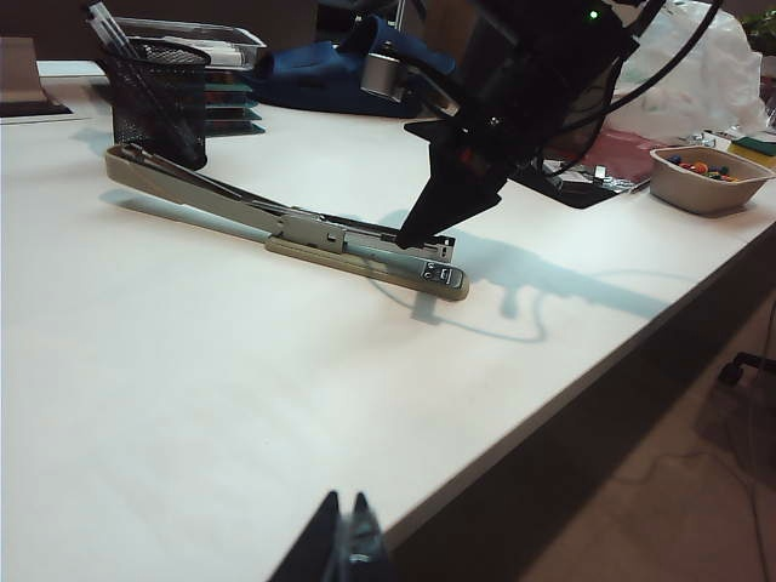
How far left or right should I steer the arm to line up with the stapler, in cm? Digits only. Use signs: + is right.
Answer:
-6.6
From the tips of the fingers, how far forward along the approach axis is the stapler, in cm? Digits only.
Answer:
32.4
